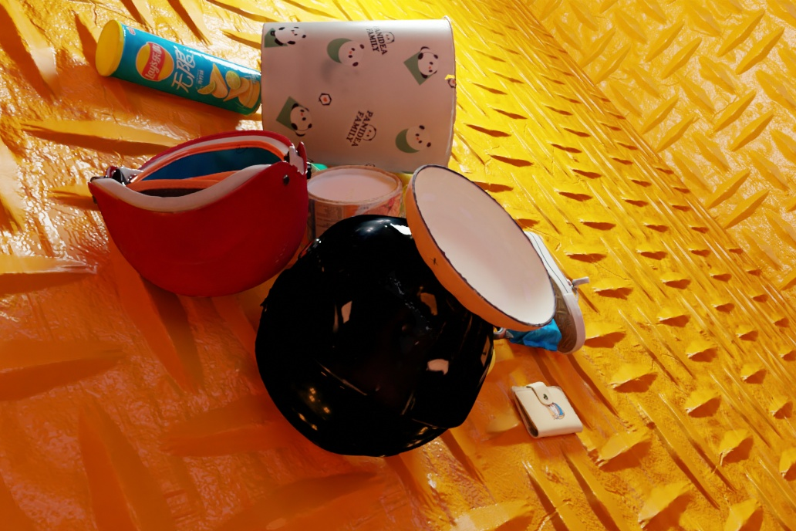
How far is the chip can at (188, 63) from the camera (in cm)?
96.5
